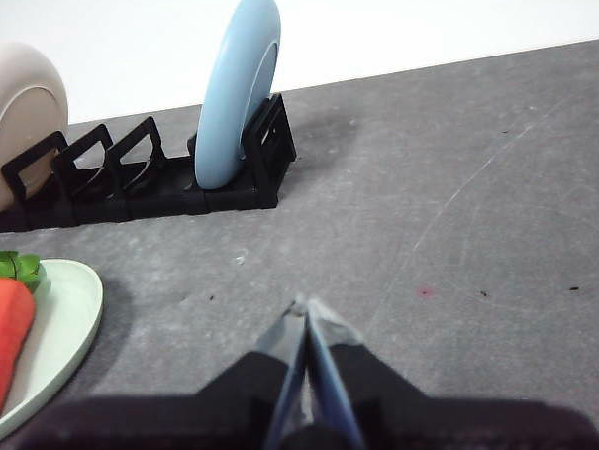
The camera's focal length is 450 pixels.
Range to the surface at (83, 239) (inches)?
18.7 inches
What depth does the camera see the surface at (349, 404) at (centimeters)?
7.6 centimeters
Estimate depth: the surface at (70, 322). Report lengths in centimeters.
36.0 centimeters
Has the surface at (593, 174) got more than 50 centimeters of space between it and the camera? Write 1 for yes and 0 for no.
0
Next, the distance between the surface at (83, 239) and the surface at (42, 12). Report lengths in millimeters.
526 millimeters
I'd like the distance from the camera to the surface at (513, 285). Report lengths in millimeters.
288 millimeters
